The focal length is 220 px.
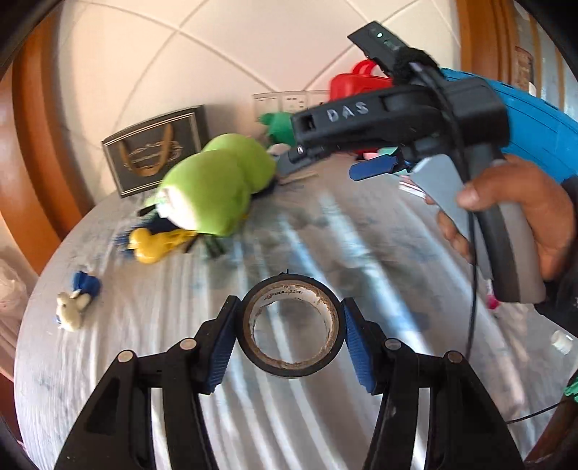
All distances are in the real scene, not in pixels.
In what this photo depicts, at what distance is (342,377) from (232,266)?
192 millimetres

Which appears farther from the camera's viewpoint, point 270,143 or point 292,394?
point 270,143

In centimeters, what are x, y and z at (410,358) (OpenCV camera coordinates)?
(4.4, 4.0, 6.3)

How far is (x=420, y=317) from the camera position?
0.22 m

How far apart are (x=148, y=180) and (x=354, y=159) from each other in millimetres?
539

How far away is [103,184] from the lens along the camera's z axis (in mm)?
520

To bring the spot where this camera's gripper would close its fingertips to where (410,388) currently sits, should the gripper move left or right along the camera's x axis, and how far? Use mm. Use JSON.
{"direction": "right", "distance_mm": 38}

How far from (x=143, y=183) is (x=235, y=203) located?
1.152 ft

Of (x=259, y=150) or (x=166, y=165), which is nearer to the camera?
(x=259, y=150)

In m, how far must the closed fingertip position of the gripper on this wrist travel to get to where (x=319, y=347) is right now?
0.10

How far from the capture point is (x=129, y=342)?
8.03 inches

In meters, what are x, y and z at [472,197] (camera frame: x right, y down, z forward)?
(0.086, -0.022, 0.075)

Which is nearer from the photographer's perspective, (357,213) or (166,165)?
(357,213)

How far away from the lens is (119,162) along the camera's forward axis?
16.12 inches

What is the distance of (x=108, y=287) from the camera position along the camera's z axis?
0.876 feet

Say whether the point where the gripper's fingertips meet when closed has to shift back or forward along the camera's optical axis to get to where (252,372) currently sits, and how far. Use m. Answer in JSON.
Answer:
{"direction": "forward", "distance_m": 0.055}

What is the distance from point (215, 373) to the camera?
0.07 meters

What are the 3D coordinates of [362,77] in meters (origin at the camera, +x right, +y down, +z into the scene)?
(0.188, -0.415, 0.416)

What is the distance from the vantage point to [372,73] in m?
0.47

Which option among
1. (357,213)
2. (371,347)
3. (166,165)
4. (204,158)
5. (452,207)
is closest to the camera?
(371,347)

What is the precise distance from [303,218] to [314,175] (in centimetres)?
16.8

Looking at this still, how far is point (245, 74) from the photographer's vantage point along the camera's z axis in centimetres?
46.3

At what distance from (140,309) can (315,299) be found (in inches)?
9.86

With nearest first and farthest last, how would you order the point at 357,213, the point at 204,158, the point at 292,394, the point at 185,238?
the point at 292,394, the point at 204,158, the point at 185,238, the point at 357,213

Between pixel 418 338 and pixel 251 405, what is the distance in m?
0.19

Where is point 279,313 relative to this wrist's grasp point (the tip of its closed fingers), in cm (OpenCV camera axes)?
(-0.8, 4.0, 10.1)

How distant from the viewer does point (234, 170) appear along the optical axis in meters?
0.30
